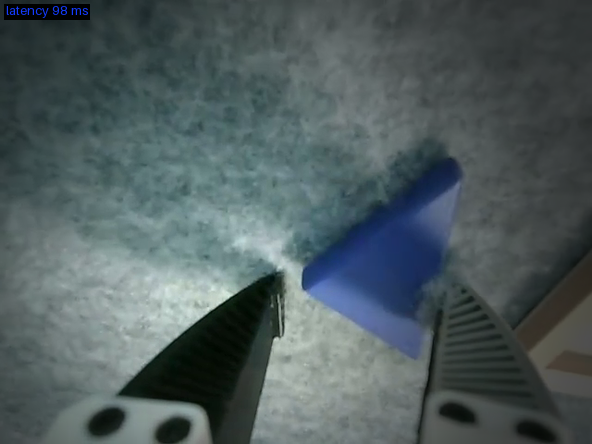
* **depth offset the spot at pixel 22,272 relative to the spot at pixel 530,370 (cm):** 5.2
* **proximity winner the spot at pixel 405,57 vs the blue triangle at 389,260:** spot at pixel 405,57
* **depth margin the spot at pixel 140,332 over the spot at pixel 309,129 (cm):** 4.3
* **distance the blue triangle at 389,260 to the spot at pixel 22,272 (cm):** 11.7
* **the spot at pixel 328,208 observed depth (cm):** 12.4
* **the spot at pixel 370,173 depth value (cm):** 11.7
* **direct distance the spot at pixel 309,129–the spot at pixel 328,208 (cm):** 2.5
